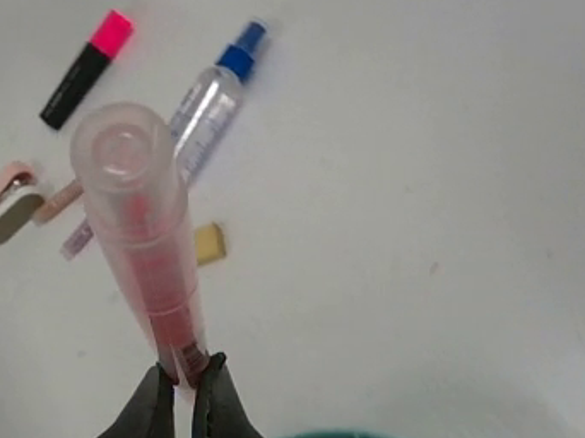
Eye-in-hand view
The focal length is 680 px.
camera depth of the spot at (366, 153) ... 432 mm
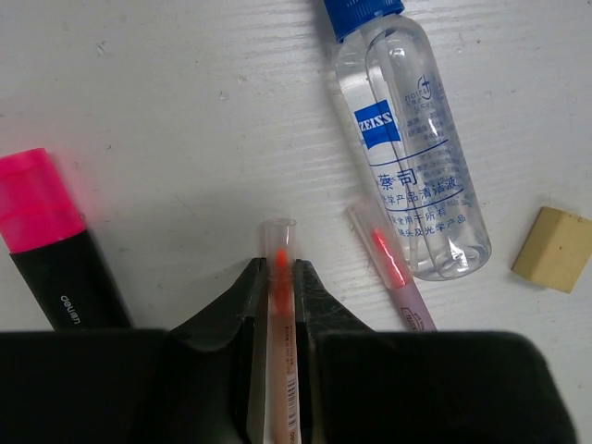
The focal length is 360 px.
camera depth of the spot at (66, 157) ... 134 mm
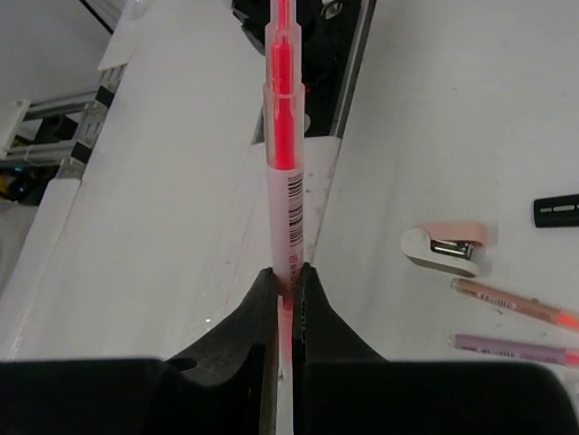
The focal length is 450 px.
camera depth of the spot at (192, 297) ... 531 mm
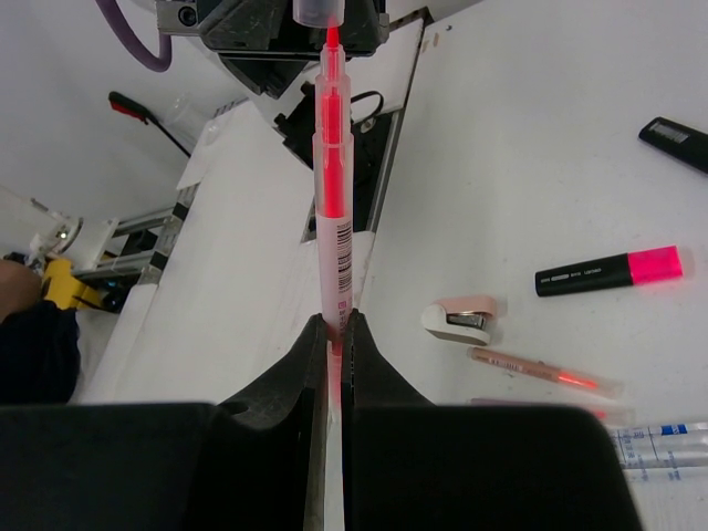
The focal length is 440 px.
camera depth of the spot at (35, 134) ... 1230 mm
